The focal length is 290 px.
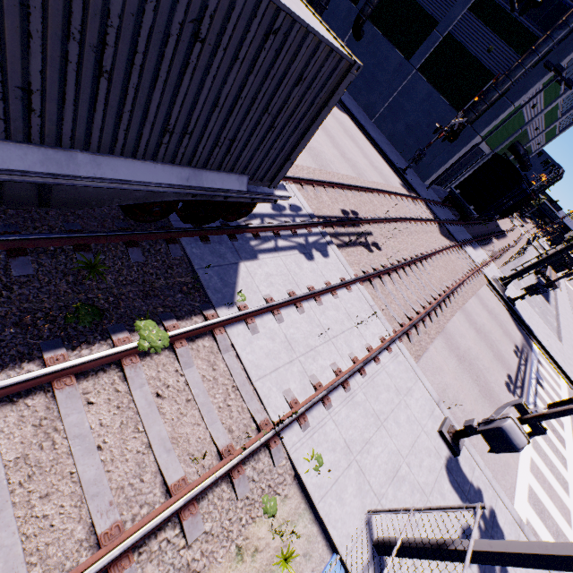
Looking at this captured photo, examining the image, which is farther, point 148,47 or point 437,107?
point 437,107

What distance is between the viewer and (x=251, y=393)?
500 cm

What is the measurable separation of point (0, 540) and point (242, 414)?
284 cm

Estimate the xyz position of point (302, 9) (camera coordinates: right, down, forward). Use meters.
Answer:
(0.23, -4.12, 4.26)

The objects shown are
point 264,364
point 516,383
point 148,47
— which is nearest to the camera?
point 148,47

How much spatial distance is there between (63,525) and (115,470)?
1.97 feet

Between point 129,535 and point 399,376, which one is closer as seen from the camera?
point 129,535

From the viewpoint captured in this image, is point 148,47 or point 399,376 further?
point 399,376

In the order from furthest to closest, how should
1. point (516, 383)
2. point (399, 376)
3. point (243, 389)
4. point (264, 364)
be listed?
point (516, 383), point (399, 376), point (264, 364), point (243, 389)

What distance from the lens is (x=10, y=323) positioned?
146 inches

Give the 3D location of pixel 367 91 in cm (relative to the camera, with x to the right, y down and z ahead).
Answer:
(770, -1851, 2723)

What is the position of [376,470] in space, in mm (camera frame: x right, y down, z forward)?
(1763, 3605, 5613)

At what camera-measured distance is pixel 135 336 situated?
4438 millimetres

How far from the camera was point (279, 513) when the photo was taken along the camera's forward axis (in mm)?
4344

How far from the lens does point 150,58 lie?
312 cm

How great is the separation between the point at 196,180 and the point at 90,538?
4.80m

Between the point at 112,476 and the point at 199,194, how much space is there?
4.34m

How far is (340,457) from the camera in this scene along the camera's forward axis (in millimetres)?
5316

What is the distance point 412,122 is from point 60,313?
2944cm

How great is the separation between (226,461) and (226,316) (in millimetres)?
2293

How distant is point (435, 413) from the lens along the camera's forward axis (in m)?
7.76

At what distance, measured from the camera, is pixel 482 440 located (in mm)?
8836

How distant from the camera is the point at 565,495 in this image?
32.6 feet
